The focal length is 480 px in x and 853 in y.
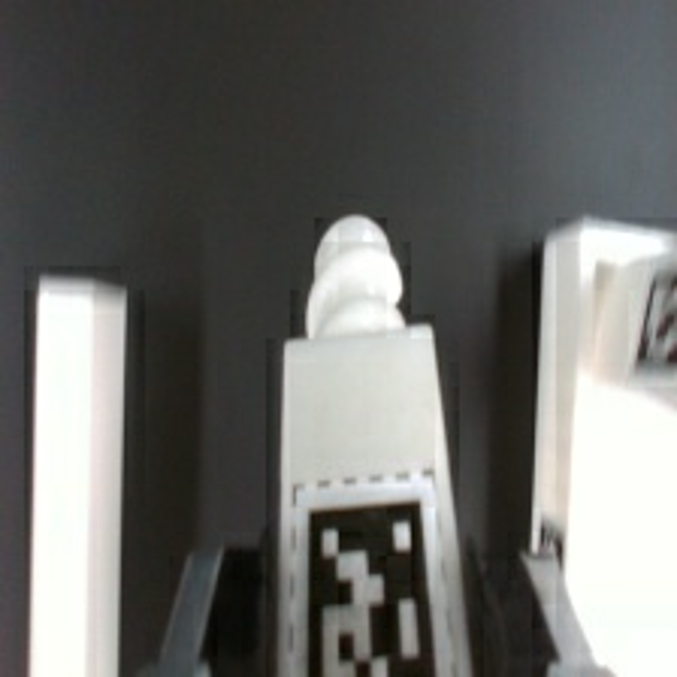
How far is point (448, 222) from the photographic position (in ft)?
0.687

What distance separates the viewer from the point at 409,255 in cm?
20.8

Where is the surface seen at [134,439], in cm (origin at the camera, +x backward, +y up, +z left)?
(-19.9, -2.5, 8.7)

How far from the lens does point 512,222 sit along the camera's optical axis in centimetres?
21.0

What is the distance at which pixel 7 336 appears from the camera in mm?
200

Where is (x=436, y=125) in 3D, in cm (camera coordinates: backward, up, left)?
(-21.1, 5.2, -4.1)

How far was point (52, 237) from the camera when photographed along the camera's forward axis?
0.667ft

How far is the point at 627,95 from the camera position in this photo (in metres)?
0.214

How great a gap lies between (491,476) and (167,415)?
0.451ft

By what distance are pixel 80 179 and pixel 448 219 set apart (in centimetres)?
15.9

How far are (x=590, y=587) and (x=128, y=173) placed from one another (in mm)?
220

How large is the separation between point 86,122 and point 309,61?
0.320ft

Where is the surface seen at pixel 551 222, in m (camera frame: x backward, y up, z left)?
(-0.210, 0.027, -0.091)

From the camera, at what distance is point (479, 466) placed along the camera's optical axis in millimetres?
204

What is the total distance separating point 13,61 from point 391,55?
165 millimetres

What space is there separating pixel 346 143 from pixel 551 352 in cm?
10.2

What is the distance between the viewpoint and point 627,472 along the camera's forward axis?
202 millimetres

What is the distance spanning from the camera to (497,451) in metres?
0.204
